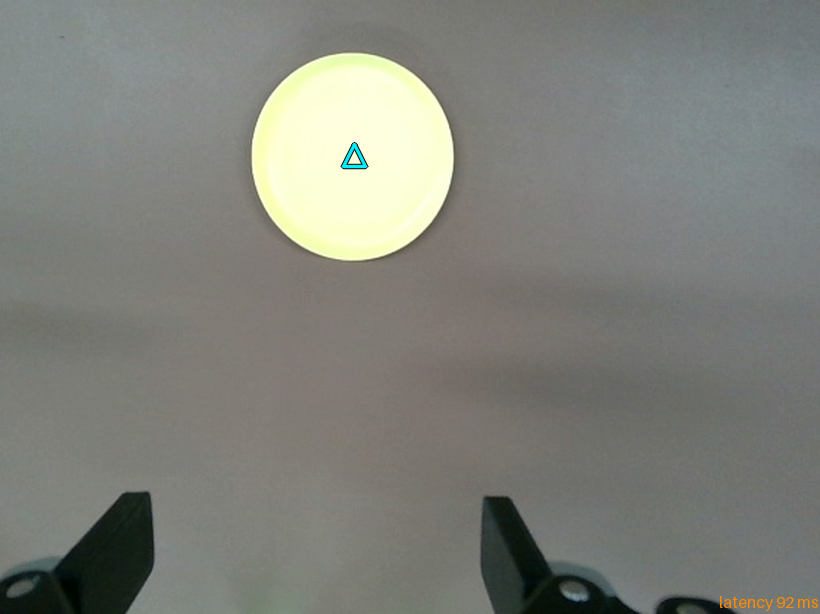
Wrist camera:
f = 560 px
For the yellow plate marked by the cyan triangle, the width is 19 centimeters.
